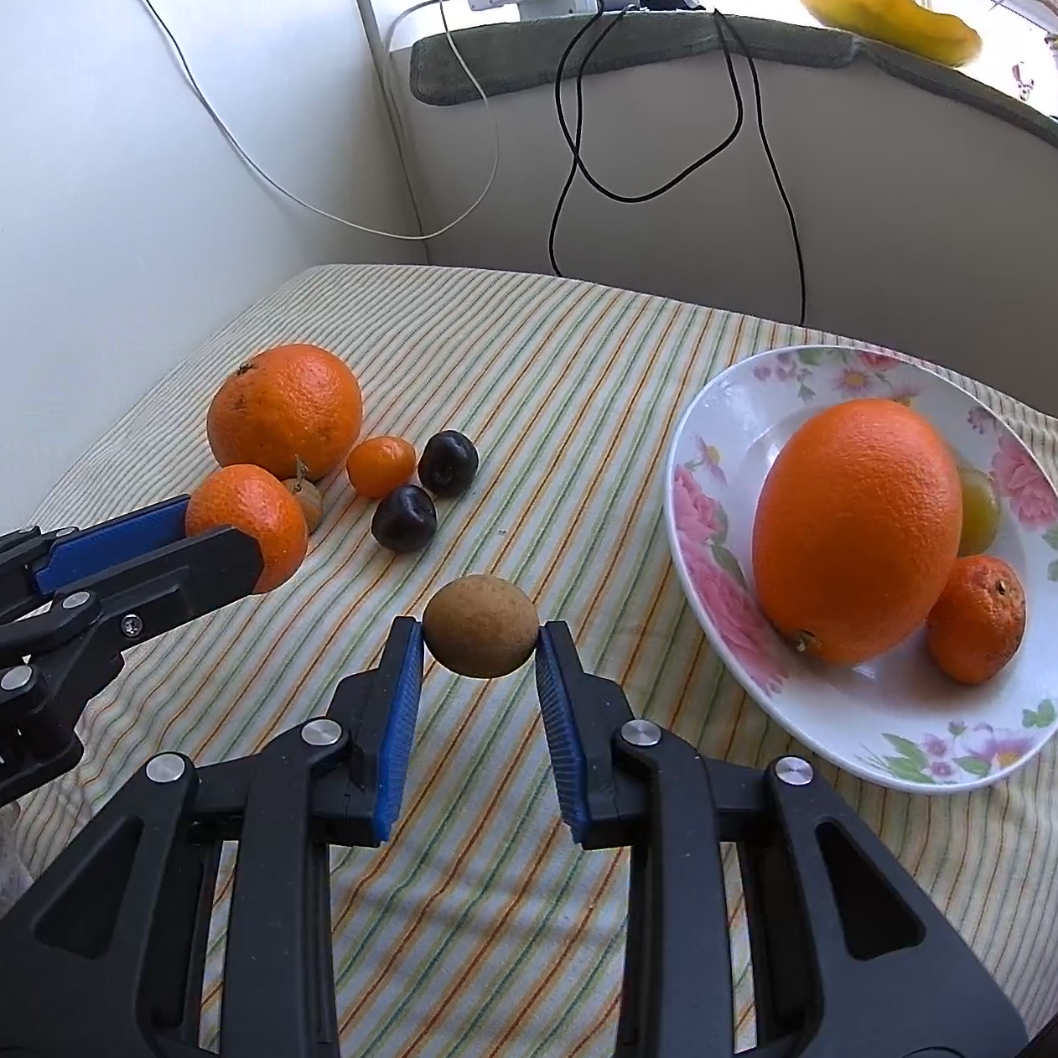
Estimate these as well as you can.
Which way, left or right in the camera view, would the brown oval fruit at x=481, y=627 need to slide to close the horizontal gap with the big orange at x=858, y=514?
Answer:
right
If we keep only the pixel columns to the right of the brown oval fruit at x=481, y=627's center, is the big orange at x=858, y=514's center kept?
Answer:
yes
